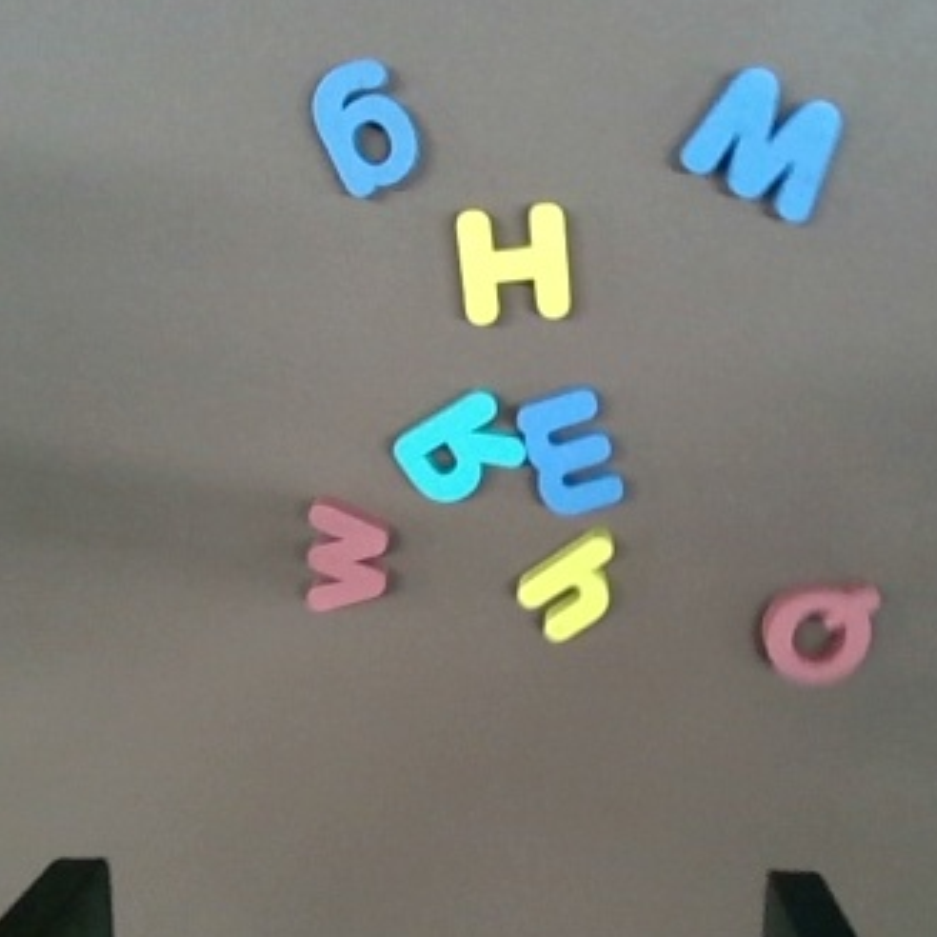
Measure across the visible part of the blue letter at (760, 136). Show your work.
True span ≈ 3.6 cm
Opposite edges: (710, 111), (827, 171)
Apparent span = √((827 - 710)² + (171 - 111)²) = 131 px
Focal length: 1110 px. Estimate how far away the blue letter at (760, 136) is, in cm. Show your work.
Depth = focal length · true span / apparent span = 1110 · 3.6 / 131 = 30.5 cm
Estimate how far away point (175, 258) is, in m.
0.317
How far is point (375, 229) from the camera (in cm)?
31.4
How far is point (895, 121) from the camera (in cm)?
30.3
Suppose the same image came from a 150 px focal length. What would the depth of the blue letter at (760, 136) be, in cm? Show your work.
Depth = focal length · true span / apparent span = 150 · 3.6 / 131 = 4.1 cm
